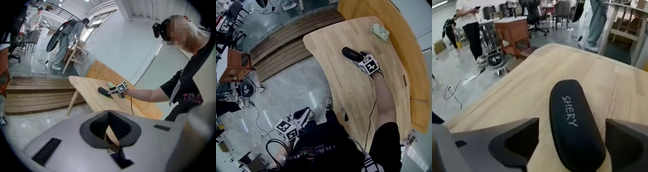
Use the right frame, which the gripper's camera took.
the spot at (613, 42) distance from viewpoint: 131.5 centimeters
the spot at (606, 139) vs the spot at (511, 24) nearer: the spot at (606, 139)
the spot at (565, 72) vs the spot at (551, 58) farther: the spot at (551, 58)
the spot at (570, 4) to the spot at (511, 24) straight line: 151.3 centimeters
the spot at (570, 4) depth: 158.0 centimeters
